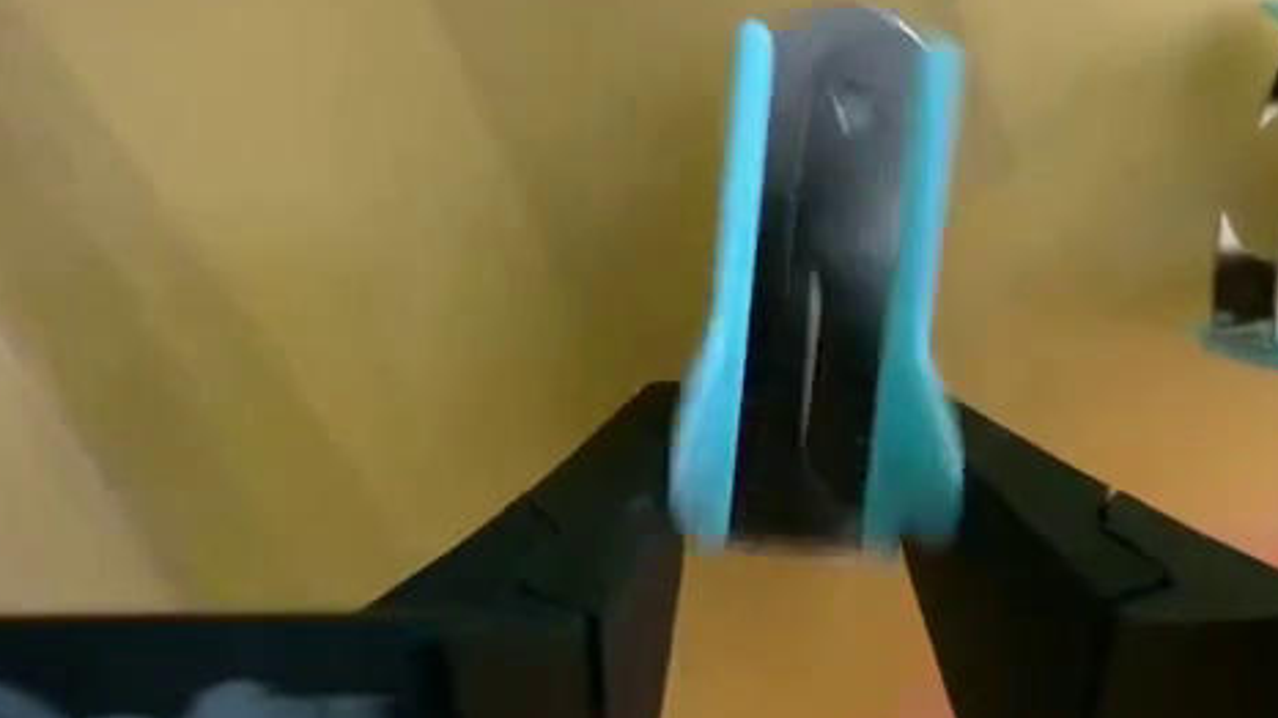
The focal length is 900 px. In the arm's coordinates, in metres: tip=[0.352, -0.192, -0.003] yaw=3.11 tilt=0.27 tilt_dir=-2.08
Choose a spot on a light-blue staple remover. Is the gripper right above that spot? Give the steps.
Light-blue staple remover: pixel (813, 283)
Where the gripper would land: (806, 434)
Error right in the picture ≈ -0.004 m
Error up in the picture ≈ 0.021 m
Picture right, in the arm's axes = (cos(yaw), sin(yaw)) = (cos(3.11), sin(3.11)) = (-1.000, 0.032)
Picture up, in the arm's axes = (-sin(yaw), cos(yaw)) = (-0.032, -1.000)
Move = error right · picture right + error up · picture up = -0.004 · (-1.000, 0.032) + 0.021 · (-0.032, -1.000) = (0.003, -0.021) m
New position = tip + move = (0.352, -0.192) + (0.003, -0.021) = (0.355, -0.213) m
Length of the move = √(0.003² + (-0.021)²) = 0.021 m
Lined up (within 0.02 m)? 0.021 ≥ 0.02, so no
